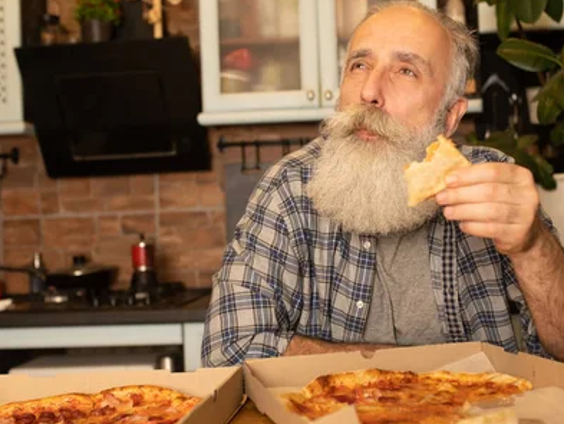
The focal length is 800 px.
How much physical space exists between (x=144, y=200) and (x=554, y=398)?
275cm

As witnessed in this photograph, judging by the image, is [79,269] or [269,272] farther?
[79,269]

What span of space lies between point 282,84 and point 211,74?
0.27 meters

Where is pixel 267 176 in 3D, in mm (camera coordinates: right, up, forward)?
(-34, 85, 1916)

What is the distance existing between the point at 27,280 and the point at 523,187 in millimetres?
2824

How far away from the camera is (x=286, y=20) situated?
125 inches

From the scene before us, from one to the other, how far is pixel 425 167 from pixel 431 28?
791 mm

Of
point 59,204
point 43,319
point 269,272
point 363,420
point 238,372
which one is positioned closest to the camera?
point 363,420

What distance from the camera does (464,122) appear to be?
3246mm

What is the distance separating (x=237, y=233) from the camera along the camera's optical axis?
1848 millimetres

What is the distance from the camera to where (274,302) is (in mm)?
1709

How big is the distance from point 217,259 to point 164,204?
0.33 metres

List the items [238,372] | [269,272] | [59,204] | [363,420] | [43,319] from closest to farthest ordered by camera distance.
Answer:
[363,420] < [238,372] < [269,272] < [43,319] < [59,204]

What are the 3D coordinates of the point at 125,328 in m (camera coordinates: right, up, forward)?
(-0.54, -0.40, 2.79)

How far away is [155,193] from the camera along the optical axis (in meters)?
3.49

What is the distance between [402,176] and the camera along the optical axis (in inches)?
71.2

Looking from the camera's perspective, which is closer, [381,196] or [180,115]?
[381,196]

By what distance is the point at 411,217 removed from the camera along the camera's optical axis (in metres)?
1.80

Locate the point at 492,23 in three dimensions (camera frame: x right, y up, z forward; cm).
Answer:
(78, 69, 292)

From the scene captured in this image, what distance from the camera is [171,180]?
348 centimetres

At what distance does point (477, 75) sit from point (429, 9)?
1137 mm

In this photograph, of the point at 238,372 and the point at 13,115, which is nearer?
the point at 238,372

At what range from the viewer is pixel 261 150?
341 cm
